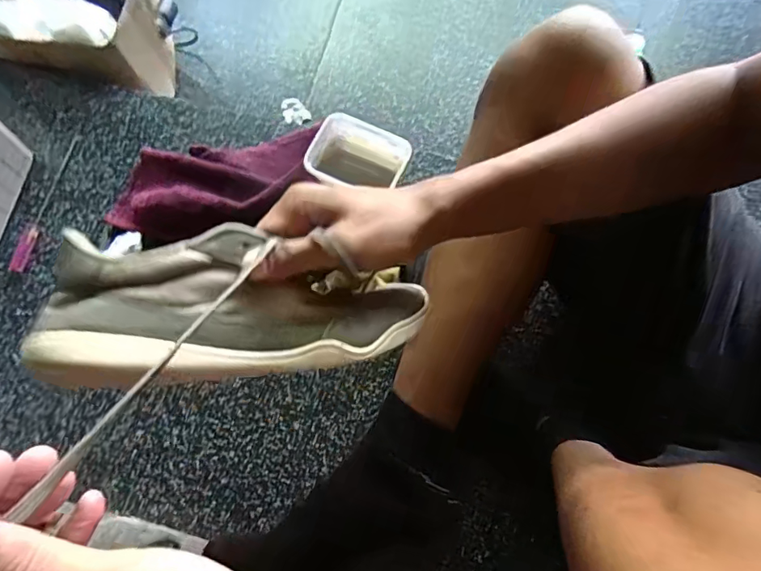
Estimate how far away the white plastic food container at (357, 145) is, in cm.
60.1
